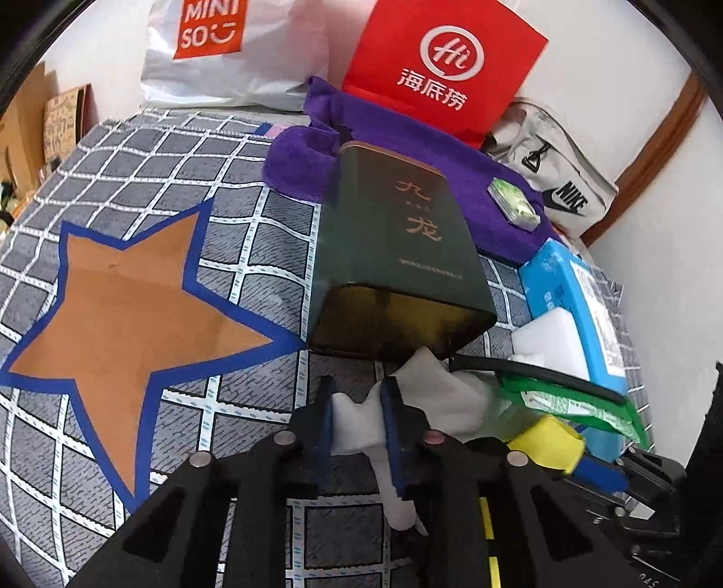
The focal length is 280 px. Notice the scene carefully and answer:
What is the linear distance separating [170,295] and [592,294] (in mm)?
332

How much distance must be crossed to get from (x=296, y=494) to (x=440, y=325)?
0.091 meters

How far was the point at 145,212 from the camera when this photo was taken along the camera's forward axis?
0.468 feet

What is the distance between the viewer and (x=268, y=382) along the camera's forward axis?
12.5 cm

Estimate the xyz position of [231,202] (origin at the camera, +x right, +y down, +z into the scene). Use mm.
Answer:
(-89, -79, 171)

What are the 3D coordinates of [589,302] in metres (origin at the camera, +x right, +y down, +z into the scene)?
(0.205, -0.010, 0.182)

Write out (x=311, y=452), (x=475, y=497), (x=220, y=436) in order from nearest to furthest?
(x=475, y=497) < (x=311, y=452) < (x=220, y=436)

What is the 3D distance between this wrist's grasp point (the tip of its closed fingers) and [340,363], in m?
0.018

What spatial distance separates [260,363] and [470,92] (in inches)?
16.04

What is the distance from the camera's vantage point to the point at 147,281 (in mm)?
123

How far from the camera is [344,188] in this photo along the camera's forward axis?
0.411ft

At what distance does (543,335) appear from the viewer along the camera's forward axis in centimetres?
16.8

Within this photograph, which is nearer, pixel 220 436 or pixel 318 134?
pixel 220 436

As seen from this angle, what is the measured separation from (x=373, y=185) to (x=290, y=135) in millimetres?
96

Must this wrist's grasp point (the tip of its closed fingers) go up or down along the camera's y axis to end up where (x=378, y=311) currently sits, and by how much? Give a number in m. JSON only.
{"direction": "up", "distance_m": 0.036}

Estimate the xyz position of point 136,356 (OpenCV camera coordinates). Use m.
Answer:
(-0.108, 0.021, 0.104)

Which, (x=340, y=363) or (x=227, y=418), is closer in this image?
(x=227, y=418)

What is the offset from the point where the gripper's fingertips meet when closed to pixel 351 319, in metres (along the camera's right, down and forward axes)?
(-0.002, -0.033, -0.014)

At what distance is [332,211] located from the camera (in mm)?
128

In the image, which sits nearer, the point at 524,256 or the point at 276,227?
the point at 276,227

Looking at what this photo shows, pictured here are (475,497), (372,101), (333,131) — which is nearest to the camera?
(475,497)

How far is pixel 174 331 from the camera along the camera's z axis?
0.118 meters

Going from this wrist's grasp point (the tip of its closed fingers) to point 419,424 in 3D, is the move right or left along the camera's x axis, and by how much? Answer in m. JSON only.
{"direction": "right", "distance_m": 0.021}

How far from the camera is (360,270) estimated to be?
0.322ft

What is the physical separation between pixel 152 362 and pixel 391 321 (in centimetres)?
11.5

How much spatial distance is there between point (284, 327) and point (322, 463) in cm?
8.2

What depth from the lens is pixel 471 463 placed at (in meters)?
0.065
